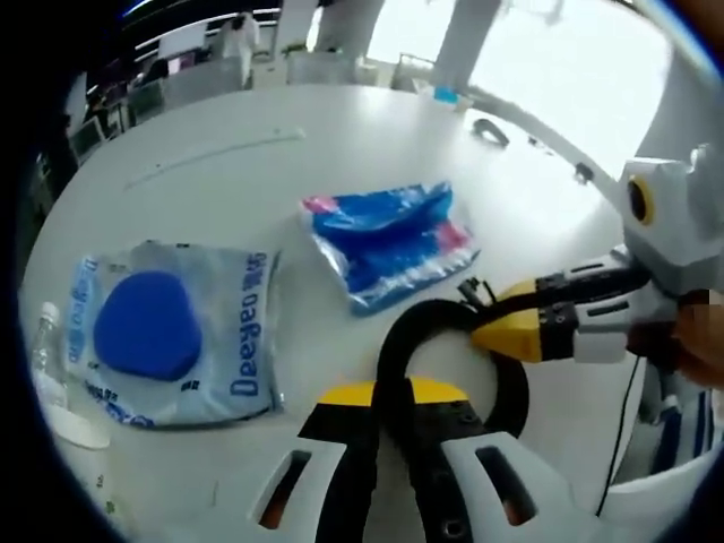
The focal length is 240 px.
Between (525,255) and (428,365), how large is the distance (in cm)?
18.1

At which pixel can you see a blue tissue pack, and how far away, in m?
(390,243), 0.179 m

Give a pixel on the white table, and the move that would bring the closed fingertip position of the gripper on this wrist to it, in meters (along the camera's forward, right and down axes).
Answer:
(226, 204), offset (0.057, -0.146, -0.120)

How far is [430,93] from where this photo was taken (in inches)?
46.51

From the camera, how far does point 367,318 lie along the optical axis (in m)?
0.149

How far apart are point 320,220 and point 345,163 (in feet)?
0.516

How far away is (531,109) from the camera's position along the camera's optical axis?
143.1 centimetres

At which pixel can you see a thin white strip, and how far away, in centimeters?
[215,156], 22.9 centimeters

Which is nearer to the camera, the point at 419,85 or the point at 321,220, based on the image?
the point at 321,220

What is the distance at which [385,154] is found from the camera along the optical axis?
302 mm

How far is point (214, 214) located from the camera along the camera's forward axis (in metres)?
0.171

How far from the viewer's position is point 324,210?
18.2cm

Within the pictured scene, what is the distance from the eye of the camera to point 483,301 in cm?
17.8

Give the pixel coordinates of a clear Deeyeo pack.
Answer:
[240,328]

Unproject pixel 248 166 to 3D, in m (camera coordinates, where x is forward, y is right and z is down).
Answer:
(0.224, -0.159, -0.129)

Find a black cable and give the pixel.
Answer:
[398, 337]

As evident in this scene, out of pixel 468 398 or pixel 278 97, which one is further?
pixel 278 97

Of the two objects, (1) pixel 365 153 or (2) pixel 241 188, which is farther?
(1) pixel 365 153

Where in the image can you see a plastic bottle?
(45,351)

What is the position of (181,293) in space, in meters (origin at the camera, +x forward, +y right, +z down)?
(0.112, -0.129, 0.010)

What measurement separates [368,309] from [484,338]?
76 millimetres

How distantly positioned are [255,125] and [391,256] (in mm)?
365

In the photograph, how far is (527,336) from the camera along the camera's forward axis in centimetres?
11.1
